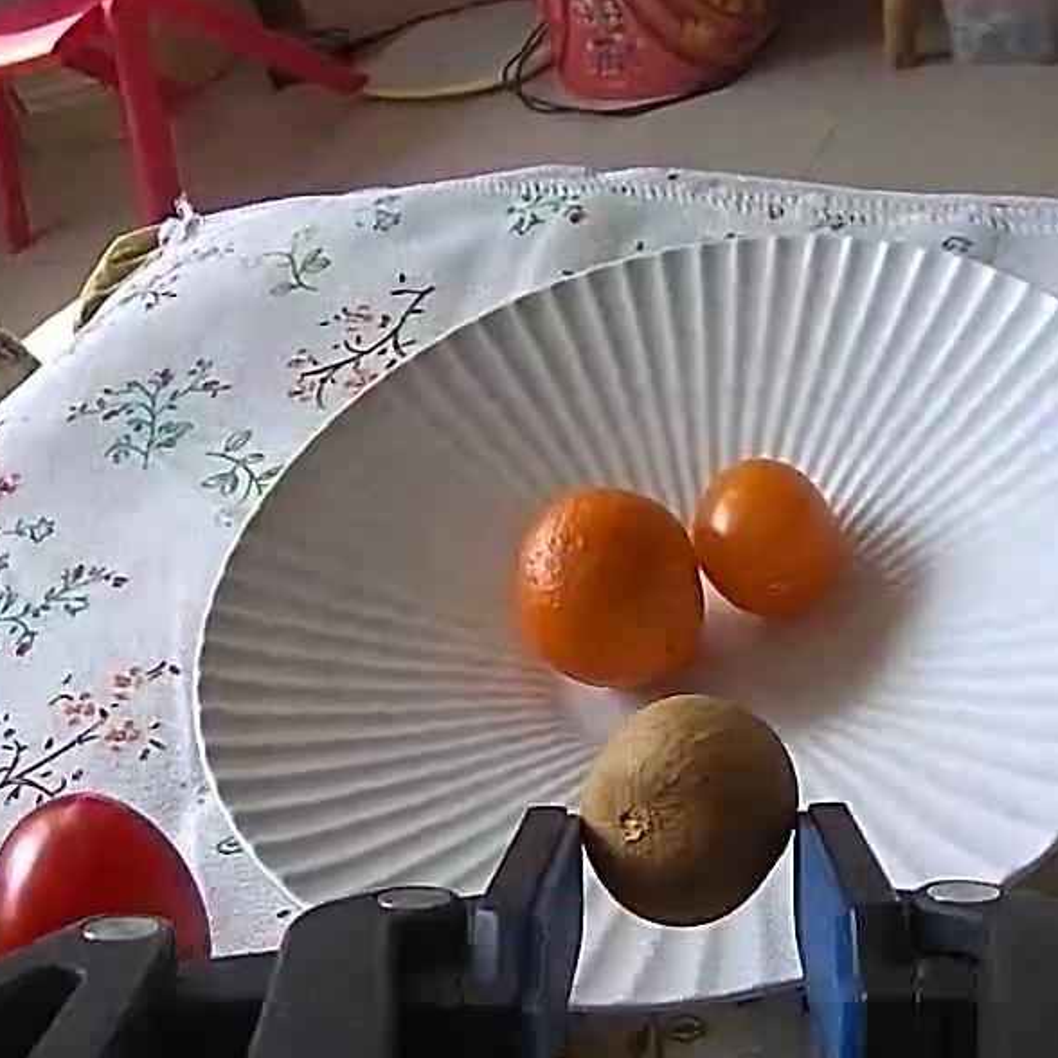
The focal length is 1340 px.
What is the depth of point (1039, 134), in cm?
106.2
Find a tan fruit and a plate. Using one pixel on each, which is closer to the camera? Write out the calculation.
Tan fruit: pixel (690, 785), depth ≈ 14.0 cm
Plate: pixel (988, 672), depth ≈ 24.9 cm
Compare the depths: 14.0 < 24.9
Closer: tan fruit
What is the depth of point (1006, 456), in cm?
28.2
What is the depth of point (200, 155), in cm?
143.6
